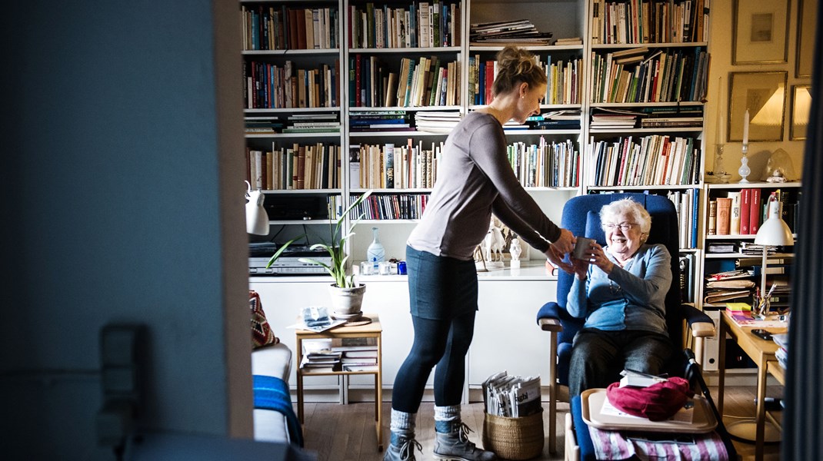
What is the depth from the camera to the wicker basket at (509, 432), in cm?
280.1
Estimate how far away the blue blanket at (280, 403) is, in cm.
226.0
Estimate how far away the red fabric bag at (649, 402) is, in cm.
204.1
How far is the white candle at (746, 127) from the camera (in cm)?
371.1
